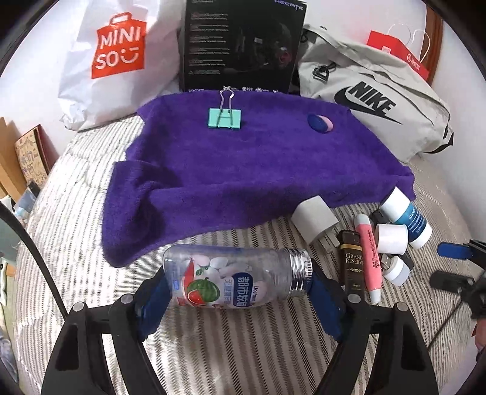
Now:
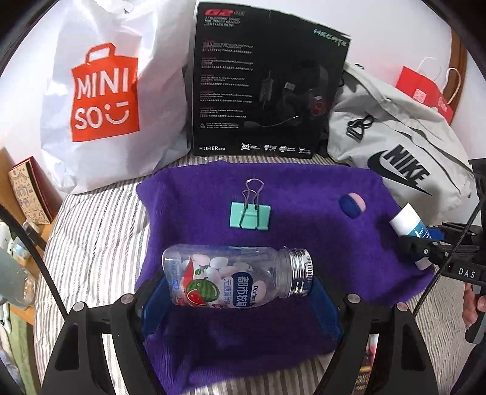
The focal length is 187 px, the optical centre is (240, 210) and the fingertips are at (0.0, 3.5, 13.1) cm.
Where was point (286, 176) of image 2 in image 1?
[257, 100]
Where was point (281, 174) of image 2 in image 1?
[252, 98]
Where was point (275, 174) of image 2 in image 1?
[247, 98]
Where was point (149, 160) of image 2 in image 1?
[149, 94]
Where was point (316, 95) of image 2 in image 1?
[281, 46]
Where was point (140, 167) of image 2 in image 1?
[141, 100]
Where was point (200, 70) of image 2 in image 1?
[189, 33]
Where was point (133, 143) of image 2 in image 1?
[138, 79]
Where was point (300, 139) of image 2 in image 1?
[273, 82]
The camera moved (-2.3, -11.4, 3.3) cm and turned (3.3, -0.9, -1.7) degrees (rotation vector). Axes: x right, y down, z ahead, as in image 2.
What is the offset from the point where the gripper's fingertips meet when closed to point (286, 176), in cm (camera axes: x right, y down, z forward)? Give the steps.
Same point in image 1: (257, 100)
Lens distortion: too large to triangulate
Depth: about 23.5 cm
Right of the camera: about 6.1 cm
Down from the camera: about -4.5 cm
From the fingertips = (right, down, depth) - fingertips = (6.1, -4.5, 23.5) - (0.0, 3.5, 13.1) = (6.1, -8.0, 10.4) cm
If I closed now, would that point be between the fingertips? no
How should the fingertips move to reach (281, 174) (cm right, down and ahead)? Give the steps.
Same point in image 1: (252, 98)
Lens distortion: too large to triangulate
Depth: about 23.2 cm
Right of the camera: about 5.3 cm
Down from the camera: about -4.7 cm
From the fingertips = (right, down, depth) - fingertips = (5.3, -4.7, 23.2) - (0.0, 3.5, 13.1) = (5.3, -8.2, 10.1) cm
If I closed now, would that point be between the fingertips? no
